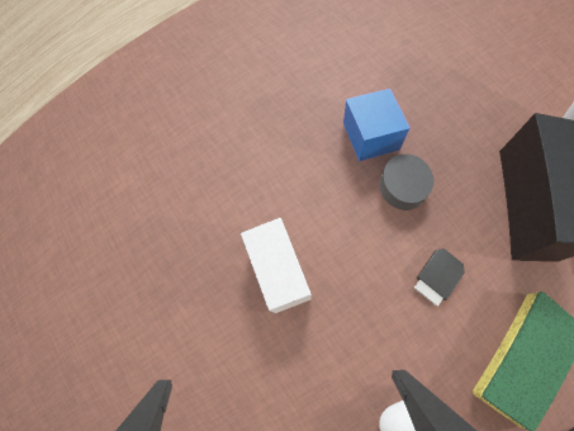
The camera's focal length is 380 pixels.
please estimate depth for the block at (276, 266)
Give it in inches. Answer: 10.9
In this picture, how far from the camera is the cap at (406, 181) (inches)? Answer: 12.6
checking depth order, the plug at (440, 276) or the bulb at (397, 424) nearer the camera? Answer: bulb
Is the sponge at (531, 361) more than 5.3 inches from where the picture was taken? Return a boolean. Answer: True
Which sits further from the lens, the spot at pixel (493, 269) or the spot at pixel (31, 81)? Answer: spot at pixel (31, 81)
